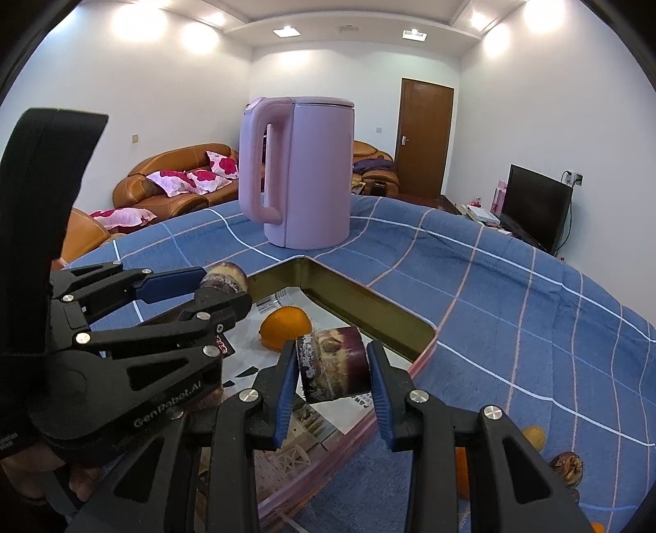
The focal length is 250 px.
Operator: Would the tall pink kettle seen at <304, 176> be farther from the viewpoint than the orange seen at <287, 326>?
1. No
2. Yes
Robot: 2
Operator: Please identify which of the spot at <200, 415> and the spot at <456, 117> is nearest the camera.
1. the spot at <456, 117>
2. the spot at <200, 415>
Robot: 2
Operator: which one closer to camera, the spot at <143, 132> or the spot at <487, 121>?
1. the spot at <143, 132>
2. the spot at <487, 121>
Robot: 1
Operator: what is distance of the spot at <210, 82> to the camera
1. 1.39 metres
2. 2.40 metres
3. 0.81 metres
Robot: 2
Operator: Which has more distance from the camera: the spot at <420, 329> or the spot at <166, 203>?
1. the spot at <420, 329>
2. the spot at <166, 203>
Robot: 2
